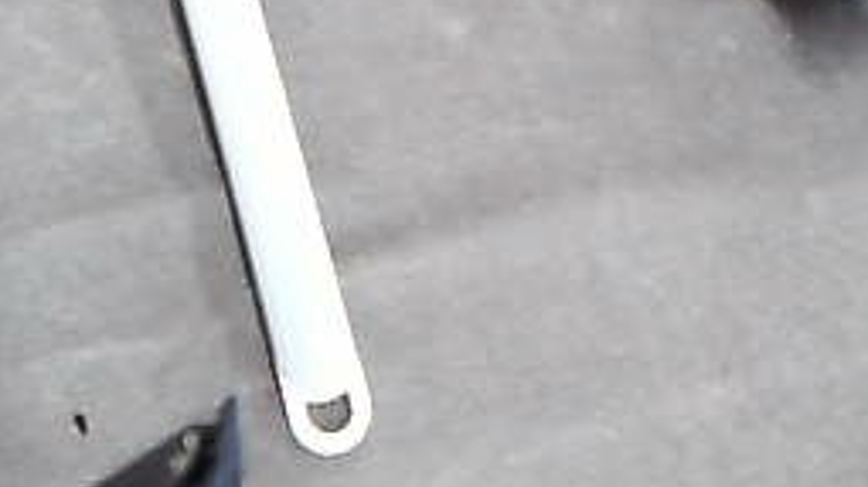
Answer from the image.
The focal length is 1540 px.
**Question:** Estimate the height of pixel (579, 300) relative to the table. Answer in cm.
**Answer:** It's 0.0 centimeters up.

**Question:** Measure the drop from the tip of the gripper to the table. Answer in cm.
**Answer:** The tips are 22.0 centimeters up.

